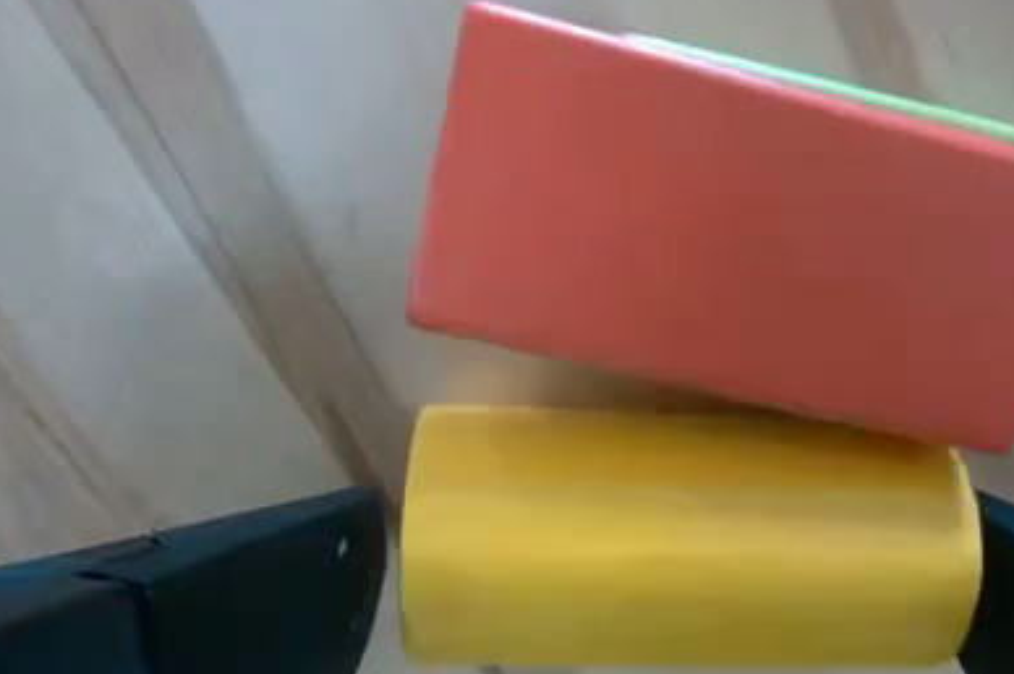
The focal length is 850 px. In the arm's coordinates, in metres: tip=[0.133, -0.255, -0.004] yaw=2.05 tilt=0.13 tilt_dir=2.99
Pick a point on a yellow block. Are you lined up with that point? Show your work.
Yellow block: at (691, 542)
Where the gripper would land: (658, 527)
Gap right in the image: about -0.001 m
Gap up in the image: about 0.009 m
Image right, in the arm's axes = (cos(yaw), sin(yaw)) = (cos(2.05), sin(2.05)) = (-0.461, 0.887)
Image up, in the arm's axes = (-sin(yaw), cos(yaw)) = (-0.887, -0.461)
Move = gap right * image right + gap up * image up = -0.001 * (-0.461, 0.887) + 0.009 * (-0.887, -0.461) = (-0.008, -0.005) m
Goal = tip + move = (0.133, -0.255) + (-0.008, -0.005) = (0.125, -0.260) m
Distance to move = sqrt((-0.008)^2 + (-0.005)^2) = 0.009 m
Lined up (within 0.02 m)? 0.009 < 0.02, so yes
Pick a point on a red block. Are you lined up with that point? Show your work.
Red block: at (756, 254)
Where the gripper would land: (658, 527)
Gap right in the image: about 0.005 m
Gap up in the image: about 0.037 m
Image right, in the arm's axes = (cos(yaw), sin(yaw)) = (cos(2.05), sin(2.05)) = (-0.461, 0.887)
Image up, in the arm's axes = (-sin(yaw), cos(yaw)) = (-0.887, -0.461)
Move = gap right * image right + gap up * image up = 0.005 * (-0.461, 0.887) + 0.037 * (-0.887, -0.461) = (-0.035, -0.013) m
Goal = tip + move = (0.133, -0.255) + (-0.035, -0.013) = (0.098, -0.268) m
Distance to move = sqrt((-0.035)^2 + (-0.013)^2) = 0.037 m
Lined up (within 0.02 m)? 0.037 >= 0.02, so no
